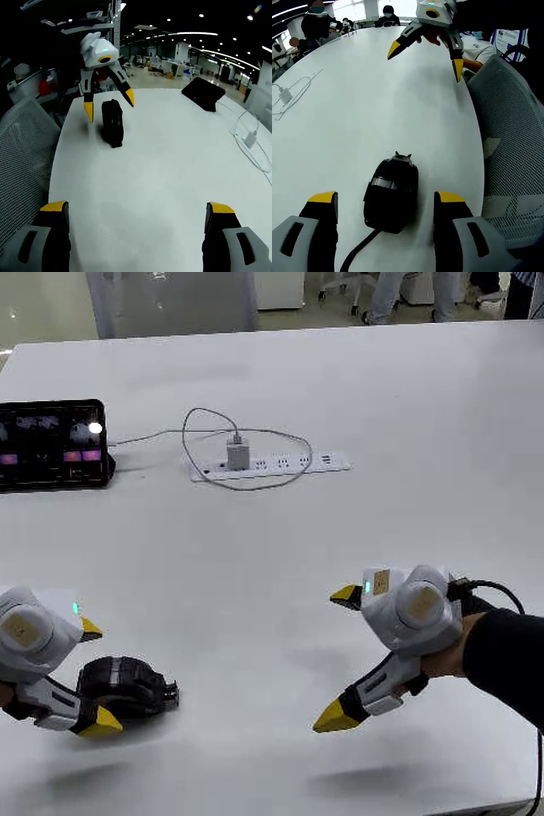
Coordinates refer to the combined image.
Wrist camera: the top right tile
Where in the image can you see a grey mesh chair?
[517,142]

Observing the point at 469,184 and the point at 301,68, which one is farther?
the point at 301,68

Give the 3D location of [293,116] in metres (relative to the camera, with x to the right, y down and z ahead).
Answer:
(-0.341, -0.065, 0.233)

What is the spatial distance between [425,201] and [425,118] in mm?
161

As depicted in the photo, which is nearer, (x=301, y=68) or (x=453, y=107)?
(x=453, y=107)

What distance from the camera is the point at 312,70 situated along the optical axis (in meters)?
0.396

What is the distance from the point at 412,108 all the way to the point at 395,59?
0.290 meters

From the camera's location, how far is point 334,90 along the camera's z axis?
290mm

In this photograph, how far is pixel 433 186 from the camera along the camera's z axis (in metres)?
0.178

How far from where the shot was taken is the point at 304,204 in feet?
0.422

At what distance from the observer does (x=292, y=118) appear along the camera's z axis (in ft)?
0.746

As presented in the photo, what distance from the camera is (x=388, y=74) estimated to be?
1.094ft

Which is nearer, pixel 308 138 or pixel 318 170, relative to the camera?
pixel 318 170

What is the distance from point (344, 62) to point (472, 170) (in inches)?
23.36

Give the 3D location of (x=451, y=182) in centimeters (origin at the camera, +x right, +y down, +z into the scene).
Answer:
(7.6, 7.7, 18.4)

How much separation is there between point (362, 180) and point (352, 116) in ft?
0.458

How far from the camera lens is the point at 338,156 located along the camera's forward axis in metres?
0.189

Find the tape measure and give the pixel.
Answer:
(392, 189)

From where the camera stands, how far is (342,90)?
289 millimetres
